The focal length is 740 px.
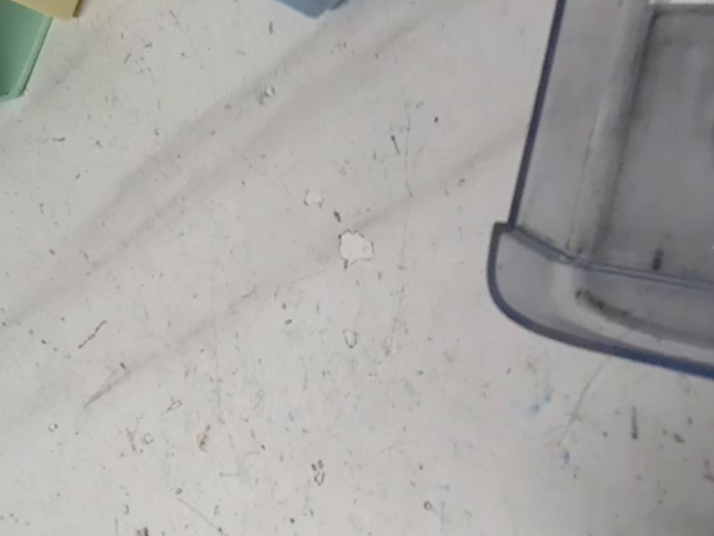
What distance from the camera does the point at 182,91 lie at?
195 mm

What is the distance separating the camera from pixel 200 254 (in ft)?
0.620

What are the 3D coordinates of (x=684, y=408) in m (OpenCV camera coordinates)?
(0.057, 0.023, 0.124)

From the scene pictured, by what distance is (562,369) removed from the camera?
0.136 meters

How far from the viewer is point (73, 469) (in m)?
0.211

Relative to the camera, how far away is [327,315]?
0.167 meters

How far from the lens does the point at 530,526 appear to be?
137 millimetres

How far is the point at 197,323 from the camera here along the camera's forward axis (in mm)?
188

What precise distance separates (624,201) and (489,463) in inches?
2.08

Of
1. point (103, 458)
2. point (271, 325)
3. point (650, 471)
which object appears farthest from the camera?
point (103, 458)

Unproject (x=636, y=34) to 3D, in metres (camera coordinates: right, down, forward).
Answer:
(0.049, -0.038, 0.133)

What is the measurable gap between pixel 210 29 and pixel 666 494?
5.69 inches

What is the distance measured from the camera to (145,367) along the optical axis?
0.197 m

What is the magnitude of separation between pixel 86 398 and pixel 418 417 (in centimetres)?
10.6

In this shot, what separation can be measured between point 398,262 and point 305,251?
25mm

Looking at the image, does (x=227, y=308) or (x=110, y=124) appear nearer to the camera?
(x=227, y=308)

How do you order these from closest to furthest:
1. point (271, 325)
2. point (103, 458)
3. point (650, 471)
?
point (650, 471), point (271, 325), point (103, 458)

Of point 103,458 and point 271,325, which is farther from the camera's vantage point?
point 103,458

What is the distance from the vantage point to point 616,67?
0.133 m

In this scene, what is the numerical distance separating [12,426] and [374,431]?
5.13 inches

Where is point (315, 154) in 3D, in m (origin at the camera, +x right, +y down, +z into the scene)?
(-0.009, -0.023, 0.171)

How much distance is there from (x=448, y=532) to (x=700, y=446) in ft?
0.170
